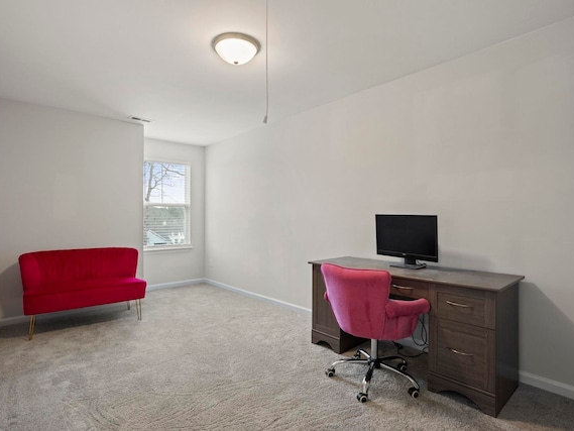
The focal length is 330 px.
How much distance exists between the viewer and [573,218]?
8.00ft

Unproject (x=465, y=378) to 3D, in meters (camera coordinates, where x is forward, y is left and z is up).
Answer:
(2.34, -1.24, -1.13)

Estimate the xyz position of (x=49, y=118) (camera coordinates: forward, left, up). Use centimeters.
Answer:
(429, 310, 127)

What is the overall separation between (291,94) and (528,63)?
2.20 m

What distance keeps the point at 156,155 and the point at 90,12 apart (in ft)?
12.2

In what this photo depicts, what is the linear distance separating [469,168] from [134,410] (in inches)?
127

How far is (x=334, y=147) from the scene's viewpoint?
4075 millimetres

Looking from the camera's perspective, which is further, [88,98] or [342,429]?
[88,98]

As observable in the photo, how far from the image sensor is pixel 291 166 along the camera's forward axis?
4666 millimetres

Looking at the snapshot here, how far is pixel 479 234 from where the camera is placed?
2.89 m

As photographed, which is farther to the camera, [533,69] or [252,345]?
[252,345]

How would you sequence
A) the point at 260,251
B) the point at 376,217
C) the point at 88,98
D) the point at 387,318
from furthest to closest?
the point at 260,251
the point at 88,98
the point at 376,217
the point at 387,318

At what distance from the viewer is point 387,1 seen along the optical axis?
2.22m

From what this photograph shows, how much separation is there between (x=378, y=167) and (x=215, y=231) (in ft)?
11.8

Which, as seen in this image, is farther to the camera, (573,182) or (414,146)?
(414,146)

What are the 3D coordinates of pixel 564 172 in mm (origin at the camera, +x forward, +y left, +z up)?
(2479, -2032, 318)

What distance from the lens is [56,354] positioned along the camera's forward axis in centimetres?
311

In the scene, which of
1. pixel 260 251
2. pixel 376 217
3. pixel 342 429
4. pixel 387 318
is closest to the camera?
pixel 342 429

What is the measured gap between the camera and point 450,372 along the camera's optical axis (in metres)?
2.42

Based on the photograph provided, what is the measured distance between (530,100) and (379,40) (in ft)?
4.12

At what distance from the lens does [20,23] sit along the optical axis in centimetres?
243

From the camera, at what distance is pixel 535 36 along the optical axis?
262 centimetres

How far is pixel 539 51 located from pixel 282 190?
311 centimetres
